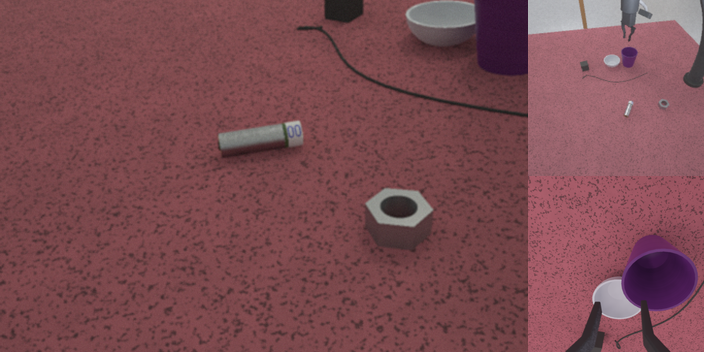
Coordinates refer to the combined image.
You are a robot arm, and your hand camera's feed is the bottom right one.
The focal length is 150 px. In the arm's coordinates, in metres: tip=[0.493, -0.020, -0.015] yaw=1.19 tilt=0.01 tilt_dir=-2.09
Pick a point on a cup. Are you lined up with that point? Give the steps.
Cup: pixel (658, 275)
Where the gripper would land: (623, 275)
Offset right in the picture ~ 0.047 m
Offset up in the picture ~ -0.040 m
Picture right, in the arm's axes = (cos(yaw), sin(yaw)) = (cos(1.19), sin(1.19)) = (0.372, 0.928)
Picture up, in the arm's axes = (-sin(yaw), cos(yaw)) = (-0.928, 0.372)
Move = offset right * picture right + offset up * picture up = 0.047 * (0.372, 0.928) + (-0.040) * (-0.928, 0.372) = (0.055, 0.029) m
Target = tip + move = (0.493, -0.020) + (0.055, 0.029) = (0.548, 0.009) m
Distance to move = sqrt(0.055**2 + 0.029**2) = 0.062 m
Lined up (within 0.02 m)? 0.062 >= 0.02, so no
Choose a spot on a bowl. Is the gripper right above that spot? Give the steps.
Bowl: pixel (614, 300)
Where the gripper would land: (623, 275)
Offset right in the picture ~ -0.026 m
Offset up in the picture ~ -0.102 m
Picture right, in the arm's axes = (cos(yaw), sin(yaw)) = (cos(1.19), sin(1.19)) = (0.372, 0.928)
Picture up, in the arm's axes = (-sin(yaw), cos(yaw)) = (-0.928, 0.372)
Move = offset right * picture right + offset up * picture up = -0.026 * (0.372, 0.928) + (-0.102) * (-0.928, 0.372) = (0.085, -0.062) m
Target = tip + move = (0.493, -0.020) + (0.085, -0.062) = (0.578, -0.082) m
Distance to move = sqrt(0.085**2 + (-0.062)**2) = 0.105 m
Lined up (within 0.02 m)? 0.105 >= 0.02, so no
